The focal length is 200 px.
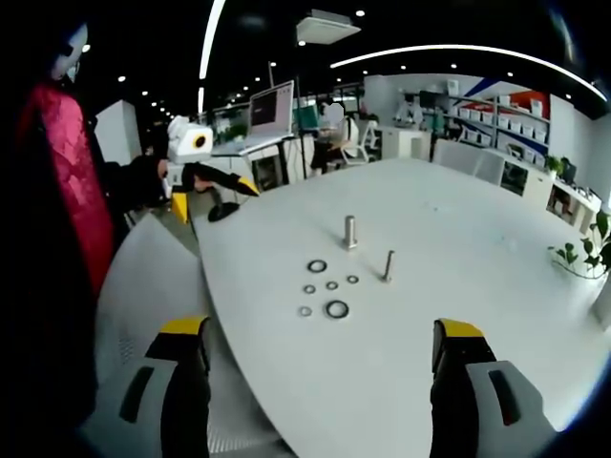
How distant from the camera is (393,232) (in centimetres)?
44.0

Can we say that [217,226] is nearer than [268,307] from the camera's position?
No

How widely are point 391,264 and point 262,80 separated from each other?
5.568 meters

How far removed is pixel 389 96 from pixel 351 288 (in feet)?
16.100

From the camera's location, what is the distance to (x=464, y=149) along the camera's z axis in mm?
819

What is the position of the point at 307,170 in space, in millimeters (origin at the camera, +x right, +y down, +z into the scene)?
(-74, -799, 2495)

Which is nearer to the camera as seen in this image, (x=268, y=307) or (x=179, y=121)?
(x=179, y=121)

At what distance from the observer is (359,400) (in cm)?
16.6

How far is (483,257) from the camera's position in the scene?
1.069 ft

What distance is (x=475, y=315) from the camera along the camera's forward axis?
22.4 cm

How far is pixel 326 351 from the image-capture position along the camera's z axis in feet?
0.747

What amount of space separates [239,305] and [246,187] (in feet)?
0.641

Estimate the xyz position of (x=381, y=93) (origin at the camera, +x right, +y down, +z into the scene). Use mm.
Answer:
(1576, -3245, 3724)

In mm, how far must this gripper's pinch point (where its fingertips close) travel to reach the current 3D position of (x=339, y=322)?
156

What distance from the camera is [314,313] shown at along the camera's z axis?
28.2 cm

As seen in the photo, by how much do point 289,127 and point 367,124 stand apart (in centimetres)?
274.9

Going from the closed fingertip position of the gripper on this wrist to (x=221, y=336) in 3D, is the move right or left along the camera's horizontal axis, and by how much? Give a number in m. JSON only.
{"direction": "left", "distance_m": 0.144}

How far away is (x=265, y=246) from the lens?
0.436 metres

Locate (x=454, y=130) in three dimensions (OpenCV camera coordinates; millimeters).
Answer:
(3060, -2231, 3184)

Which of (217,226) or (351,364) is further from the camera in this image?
(217,226)

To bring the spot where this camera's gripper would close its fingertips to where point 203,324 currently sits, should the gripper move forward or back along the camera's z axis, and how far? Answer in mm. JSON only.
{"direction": "back", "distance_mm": 40}

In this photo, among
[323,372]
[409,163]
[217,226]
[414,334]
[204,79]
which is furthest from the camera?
[204,79]

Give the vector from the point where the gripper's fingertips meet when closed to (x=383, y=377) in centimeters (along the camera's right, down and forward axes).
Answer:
(7.9, 11.0, 6.0)

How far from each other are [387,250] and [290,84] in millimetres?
787

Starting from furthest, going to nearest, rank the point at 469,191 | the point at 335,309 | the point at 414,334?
1. the point at 469,191
2. the point at 335,309
3. the point at 414,334

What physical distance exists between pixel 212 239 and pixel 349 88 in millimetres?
5239

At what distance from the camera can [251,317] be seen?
282mm
